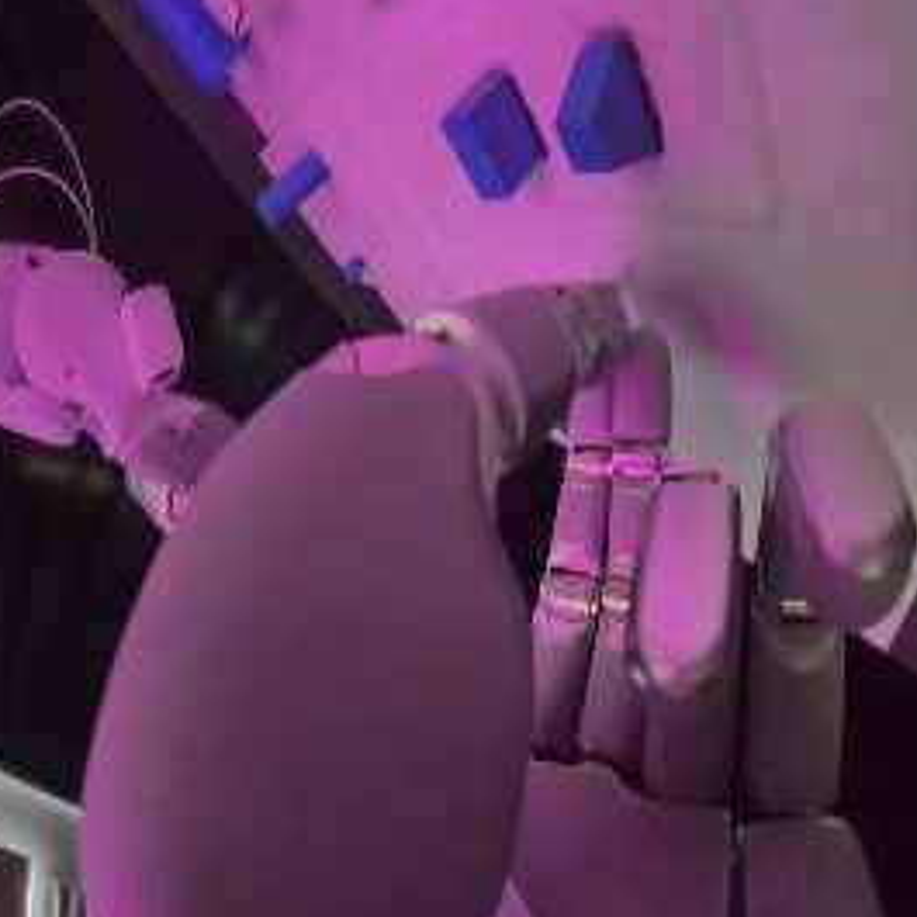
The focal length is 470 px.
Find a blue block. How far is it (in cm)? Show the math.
Location: (493, 136)
Edge pixels: (471, 89), (517, 182)
Size in the image = sqrt((517 - 471)**2 + (182 - 89)**2) = 104 px
True size ~ 2.2 cm
Distance from the camera = focal length * true size / size in the image = 470 * 2.2 / 104 = 9.9 cm
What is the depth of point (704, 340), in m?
0.127
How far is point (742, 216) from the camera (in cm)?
8.2
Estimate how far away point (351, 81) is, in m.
0.155
